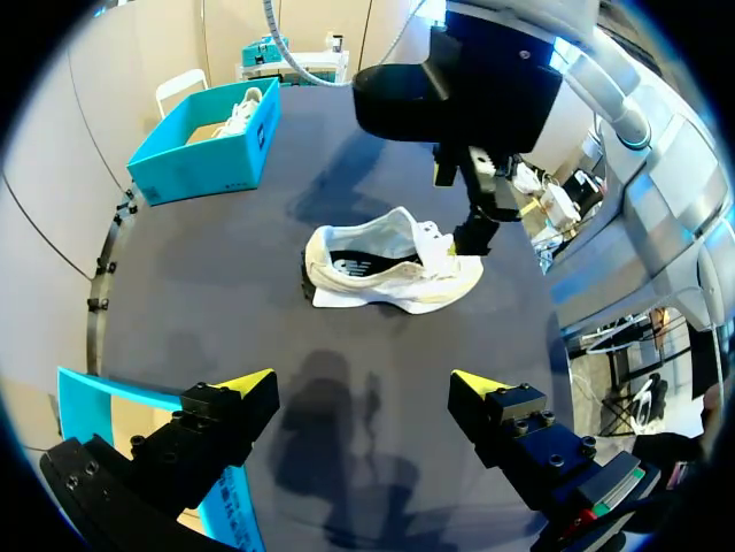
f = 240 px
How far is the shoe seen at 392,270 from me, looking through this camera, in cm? 29.1 cm
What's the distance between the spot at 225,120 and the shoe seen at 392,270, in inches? 29.3 in
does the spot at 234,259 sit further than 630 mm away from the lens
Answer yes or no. no
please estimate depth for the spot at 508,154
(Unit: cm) 11.4 cm
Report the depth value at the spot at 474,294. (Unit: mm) 413 mm
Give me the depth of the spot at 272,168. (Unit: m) 0.481 m
